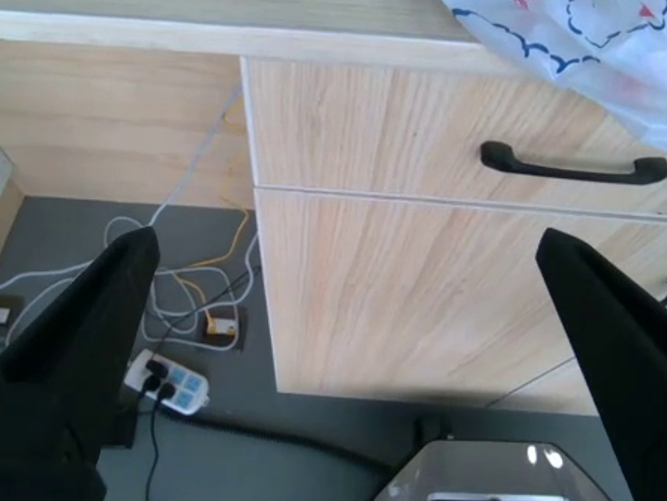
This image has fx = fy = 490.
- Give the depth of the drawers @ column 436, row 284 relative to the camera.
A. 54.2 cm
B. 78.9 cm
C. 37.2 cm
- A
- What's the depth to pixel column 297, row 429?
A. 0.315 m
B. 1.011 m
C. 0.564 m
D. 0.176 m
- B
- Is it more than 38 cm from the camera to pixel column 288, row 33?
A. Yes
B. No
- B
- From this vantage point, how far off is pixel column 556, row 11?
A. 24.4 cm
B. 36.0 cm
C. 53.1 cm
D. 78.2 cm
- A
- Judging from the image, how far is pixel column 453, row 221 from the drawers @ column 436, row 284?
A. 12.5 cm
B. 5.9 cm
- A
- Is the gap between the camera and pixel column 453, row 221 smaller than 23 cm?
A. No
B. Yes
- A
